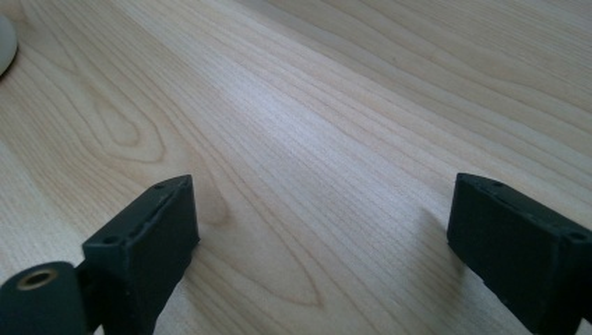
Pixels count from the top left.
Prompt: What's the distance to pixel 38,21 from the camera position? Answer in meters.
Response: 0.147 m

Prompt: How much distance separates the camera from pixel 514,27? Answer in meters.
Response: 0.144 m

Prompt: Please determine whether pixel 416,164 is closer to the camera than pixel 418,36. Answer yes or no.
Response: yes

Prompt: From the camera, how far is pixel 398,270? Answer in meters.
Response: 0.092 m

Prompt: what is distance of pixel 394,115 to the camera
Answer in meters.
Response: 0.120 m

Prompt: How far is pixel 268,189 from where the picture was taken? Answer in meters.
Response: 0.105 m

